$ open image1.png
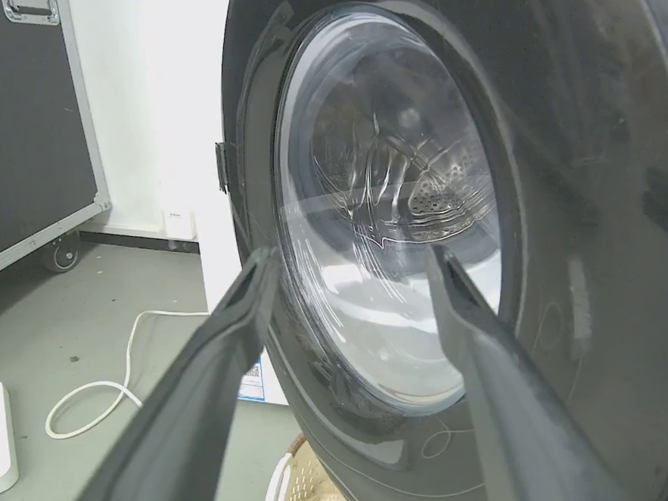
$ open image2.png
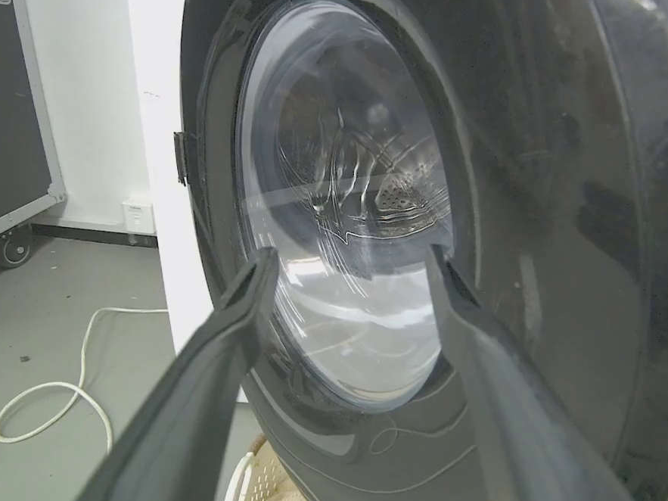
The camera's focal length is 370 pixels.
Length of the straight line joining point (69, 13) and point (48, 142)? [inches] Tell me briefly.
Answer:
Best guess: 13.9 inches.
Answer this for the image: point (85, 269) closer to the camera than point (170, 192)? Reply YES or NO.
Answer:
NO.
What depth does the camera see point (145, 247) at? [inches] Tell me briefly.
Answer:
Roughly 48.1 inches.
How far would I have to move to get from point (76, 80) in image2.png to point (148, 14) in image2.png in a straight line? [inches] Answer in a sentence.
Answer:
It's about 31.2 inches.
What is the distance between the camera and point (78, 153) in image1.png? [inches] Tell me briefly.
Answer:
42.4 inches, roughly.
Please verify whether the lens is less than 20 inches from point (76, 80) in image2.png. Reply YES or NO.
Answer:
NO.
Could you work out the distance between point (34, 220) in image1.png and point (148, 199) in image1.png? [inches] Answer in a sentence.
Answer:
It comes to 11.9 inches.
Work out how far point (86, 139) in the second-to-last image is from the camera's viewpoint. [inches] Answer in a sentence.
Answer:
Its depth is about 43.3 inches.
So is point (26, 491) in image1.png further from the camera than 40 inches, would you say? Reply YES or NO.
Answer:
NO.
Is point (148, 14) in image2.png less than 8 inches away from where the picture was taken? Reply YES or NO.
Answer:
NO.
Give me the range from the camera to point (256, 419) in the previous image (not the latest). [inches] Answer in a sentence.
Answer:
The camera is 27.4 inches from point (256, 419) in the previous image (not the latest).
